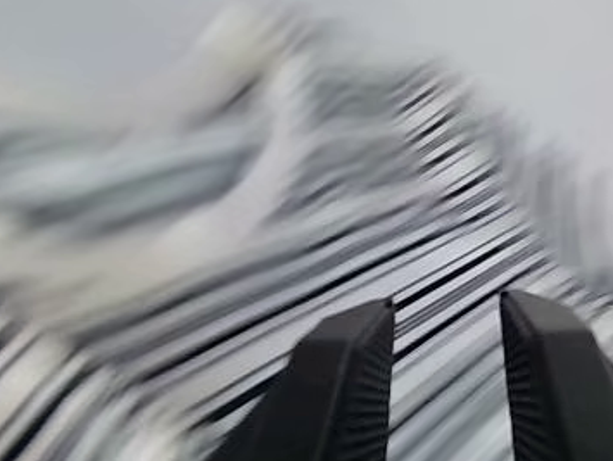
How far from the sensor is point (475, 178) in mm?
274

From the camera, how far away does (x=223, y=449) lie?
0.203ft

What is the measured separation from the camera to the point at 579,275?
262 mm

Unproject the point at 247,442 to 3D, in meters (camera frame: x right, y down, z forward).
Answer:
(-0.007, 0.025, 0.061)

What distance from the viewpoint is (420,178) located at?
0.26m

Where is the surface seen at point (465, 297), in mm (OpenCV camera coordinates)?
(72, 30, 227)

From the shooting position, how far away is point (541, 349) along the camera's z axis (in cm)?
6.5

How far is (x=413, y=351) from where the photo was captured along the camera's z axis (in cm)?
20.2

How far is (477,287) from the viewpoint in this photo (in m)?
0.23

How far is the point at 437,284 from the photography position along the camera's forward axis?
0.23 metres

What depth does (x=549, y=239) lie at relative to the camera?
0.27 meters

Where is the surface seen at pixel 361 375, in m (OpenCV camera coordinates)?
(0.007, 0.020, 0.071)
